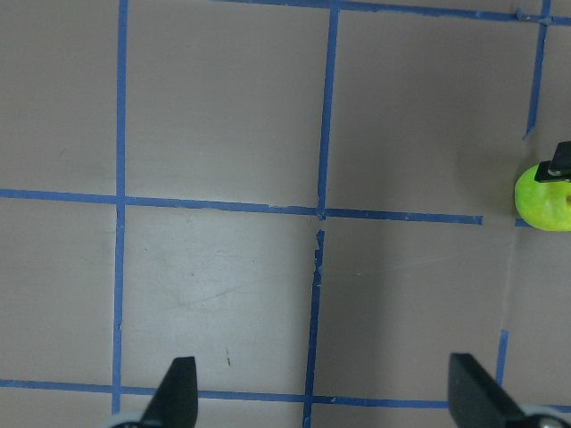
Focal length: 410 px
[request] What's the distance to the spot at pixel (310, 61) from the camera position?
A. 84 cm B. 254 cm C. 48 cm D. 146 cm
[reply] C. 48 cm
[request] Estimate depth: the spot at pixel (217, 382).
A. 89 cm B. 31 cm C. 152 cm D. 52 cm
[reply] D. 52 cm
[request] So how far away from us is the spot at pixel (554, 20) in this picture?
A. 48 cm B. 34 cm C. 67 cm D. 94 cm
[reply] A. 48 cm
